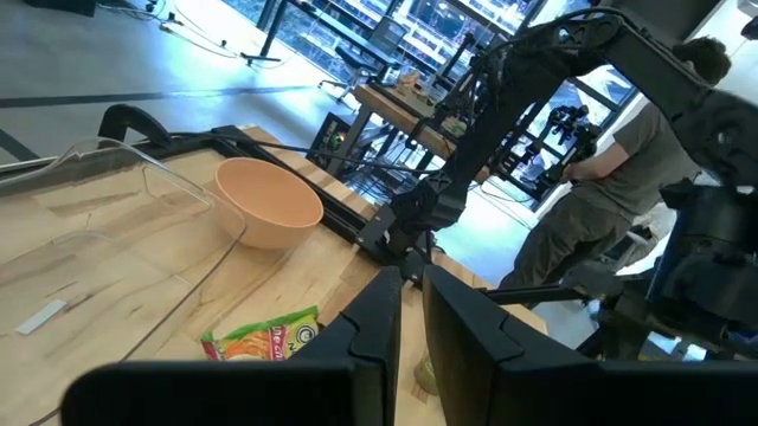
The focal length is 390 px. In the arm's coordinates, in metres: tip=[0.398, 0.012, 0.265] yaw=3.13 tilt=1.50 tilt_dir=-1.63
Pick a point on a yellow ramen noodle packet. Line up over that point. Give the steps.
Yellow ramen noodle packet: at (264, 341)
Going straight down, the gripper lands: below the picture
Error right in the picture ~ -0.007 m
Error up in the picture ~ 0.186 m
Picture right, in the arm's axes = (cos(yaw), sin(yaw)) = (cos(3.13), sin(3.13)) = (-1.000, 0.012)
Picture up, in the arm's axes = (-sin(yaw), cos(yaw)) = (-0.012, -1.000)
Move = error right * picture right + error up * picture up = -0.007 * (-1.000, 0.012) + 0.186 * (-0.012, -1.000) = (0.005, -0.186) m
Target = tip + move = (0.398, 0.012) + (0.005, -0.186) = (0.403, -0.174) m
Distance to move = sqrt(0.005**2 + (-0.186)**2) = 0.186 m
Lined up before moving (within 0.02 m)? 0.186 >= 0.02, so no
